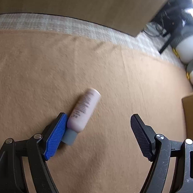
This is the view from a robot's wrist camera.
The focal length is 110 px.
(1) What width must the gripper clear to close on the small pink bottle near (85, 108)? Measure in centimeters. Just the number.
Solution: 2.0
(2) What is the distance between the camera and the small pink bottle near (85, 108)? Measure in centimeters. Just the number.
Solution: 11.3
